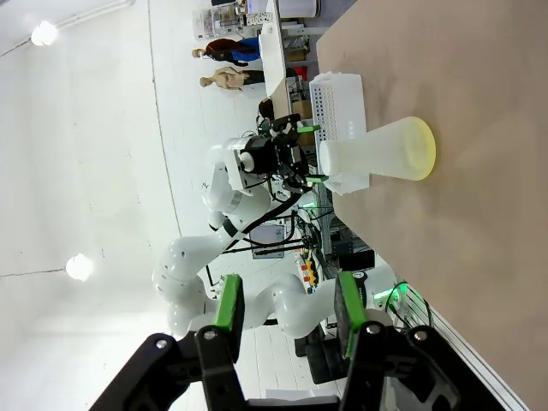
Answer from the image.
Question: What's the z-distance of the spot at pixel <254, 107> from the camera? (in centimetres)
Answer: 425.7 centimetres.

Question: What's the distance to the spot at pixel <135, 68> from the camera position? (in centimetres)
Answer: 384.4 centimetres.

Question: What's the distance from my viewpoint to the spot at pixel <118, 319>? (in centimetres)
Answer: 398.7 centimetres.

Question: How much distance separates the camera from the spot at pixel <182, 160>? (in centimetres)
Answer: 431.3 centimetres.

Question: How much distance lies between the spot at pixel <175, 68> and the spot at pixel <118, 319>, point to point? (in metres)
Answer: 3.730 metres.

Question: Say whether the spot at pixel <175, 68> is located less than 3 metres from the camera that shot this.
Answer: No.

